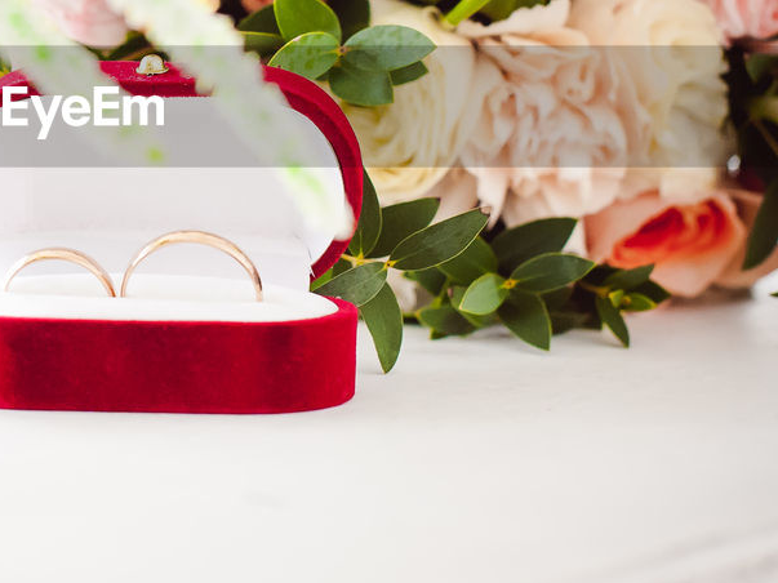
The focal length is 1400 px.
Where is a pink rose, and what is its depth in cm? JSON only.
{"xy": [680, 240], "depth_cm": 25.3}
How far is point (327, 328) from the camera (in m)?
0.202
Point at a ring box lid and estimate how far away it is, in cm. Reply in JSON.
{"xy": [150, 196], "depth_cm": 23.5}
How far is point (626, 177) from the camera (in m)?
0.247
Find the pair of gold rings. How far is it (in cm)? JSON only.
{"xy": [137, 261], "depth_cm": 22.1}
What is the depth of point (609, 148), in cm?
23.7
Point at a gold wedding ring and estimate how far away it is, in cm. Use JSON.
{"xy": [199, 240], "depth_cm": 22.2}
